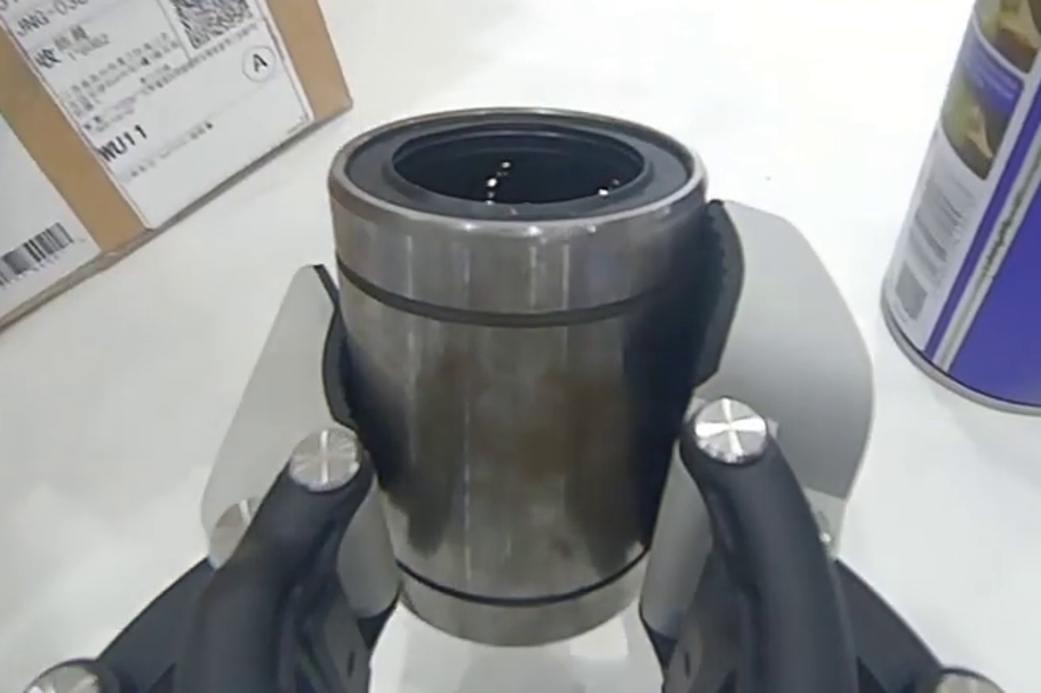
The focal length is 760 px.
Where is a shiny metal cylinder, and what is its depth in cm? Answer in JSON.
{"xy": [517, 258], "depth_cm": 8.7}
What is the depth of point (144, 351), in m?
0.236
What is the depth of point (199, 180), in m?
0.276
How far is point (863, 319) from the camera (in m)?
0.207
